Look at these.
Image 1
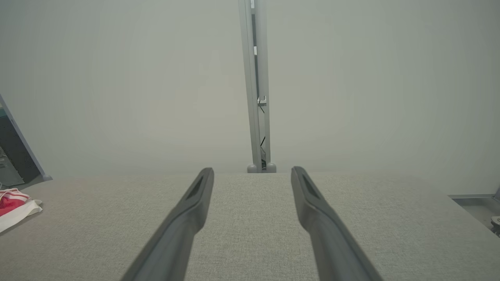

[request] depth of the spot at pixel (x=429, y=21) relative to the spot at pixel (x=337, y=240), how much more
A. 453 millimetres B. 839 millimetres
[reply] A
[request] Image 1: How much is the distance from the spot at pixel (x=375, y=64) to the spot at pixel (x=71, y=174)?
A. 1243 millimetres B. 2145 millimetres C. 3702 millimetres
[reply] A
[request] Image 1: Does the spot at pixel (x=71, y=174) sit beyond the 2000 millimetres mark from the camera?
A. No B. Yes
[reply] A
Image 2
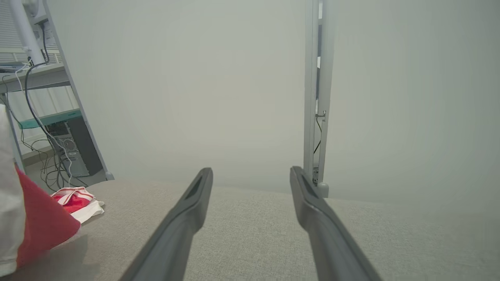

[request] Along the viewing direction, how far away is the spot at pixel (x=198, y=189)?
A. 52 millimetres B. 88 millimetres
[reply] B
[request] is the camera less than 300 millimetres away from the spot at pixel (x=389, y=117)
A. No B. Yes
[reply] A
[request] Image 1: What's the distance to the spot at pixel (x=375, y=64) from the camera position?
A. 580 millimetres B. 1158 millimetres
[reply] A
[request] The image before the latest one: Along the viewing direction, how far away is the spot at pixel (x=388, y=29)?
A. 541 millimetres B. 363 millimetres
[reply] A
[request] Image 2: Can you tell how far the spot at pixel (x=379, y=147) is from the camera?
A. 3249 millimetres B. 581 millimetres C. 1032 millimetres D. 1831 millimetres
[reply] B
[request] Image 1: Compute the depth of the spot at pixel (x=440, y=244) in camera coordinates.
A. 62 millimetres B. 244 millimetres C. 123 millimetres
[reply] B
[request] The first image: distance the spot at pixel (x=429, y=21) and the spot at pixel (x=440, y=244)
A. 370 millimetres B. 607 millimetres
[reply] B
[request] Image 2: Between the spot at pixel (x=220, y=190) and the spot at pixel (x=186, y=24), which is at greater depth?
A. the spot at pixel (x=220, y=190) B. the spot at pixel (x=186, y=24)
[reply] B
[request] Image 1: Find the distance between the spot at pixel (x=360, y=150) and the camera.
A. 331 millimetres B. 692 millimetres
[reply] B
